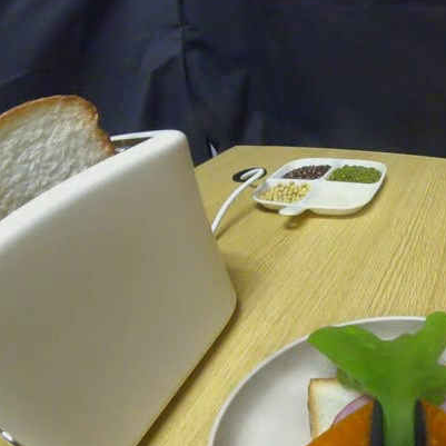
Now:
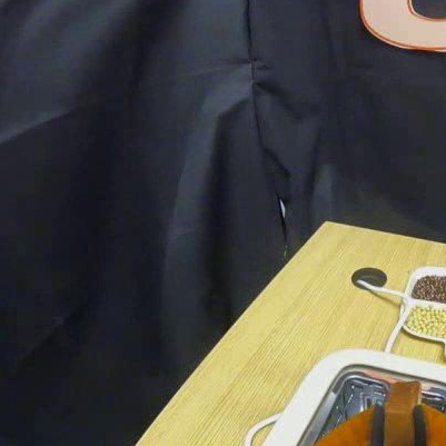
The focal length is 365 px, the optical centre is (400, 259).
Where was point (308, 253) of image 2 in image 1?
[205, 166]
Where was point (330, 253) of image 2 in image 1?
[225, 164]
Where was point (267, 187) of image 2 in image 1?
[195, 129]
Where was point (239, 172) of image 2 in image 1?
[172, 120]
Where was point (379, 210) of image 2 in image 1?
[301, 143]
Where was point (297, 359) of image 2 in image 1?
hidden
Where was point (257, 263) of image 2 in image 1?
hidden
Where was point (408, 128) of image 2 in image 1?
[314, 58]
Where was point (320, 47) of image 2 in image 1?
[239, 5]
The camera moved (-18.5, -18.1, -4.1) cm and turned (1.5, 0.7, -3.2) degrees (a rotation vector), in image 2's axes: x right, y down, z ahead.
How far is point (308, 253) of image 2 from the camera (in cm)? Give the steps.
Same point in image 1: (205, 166)
Lens distortion: too large to triangulate
Depth: about 62.3 cm
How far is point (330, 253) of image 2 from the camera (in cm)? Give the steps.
Same point in image 1: (225, 164)
Lens distortion: too large to triangulate
Depth: about 62.7 cm
